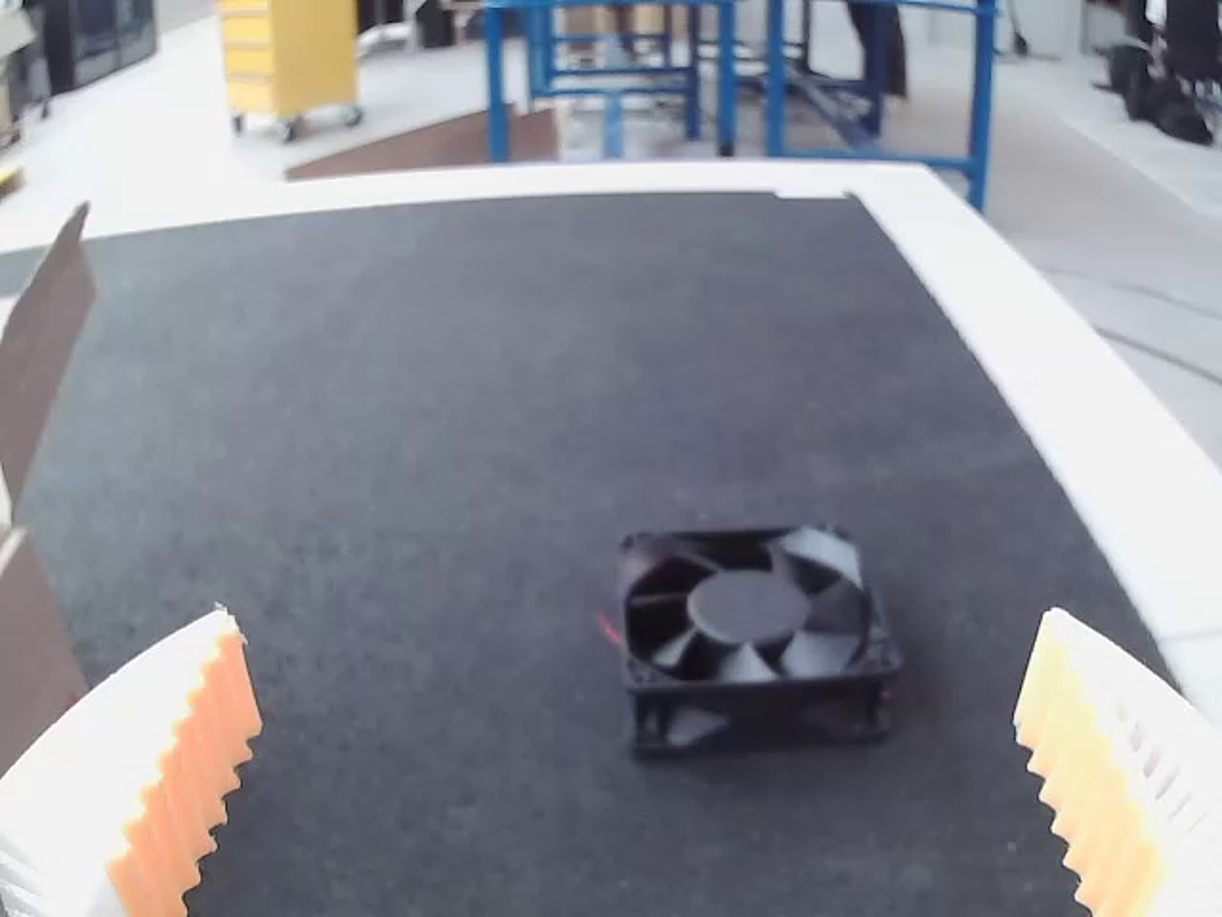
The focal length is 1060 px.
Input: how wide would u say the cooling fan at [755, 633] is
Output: Roughly 9 cm.
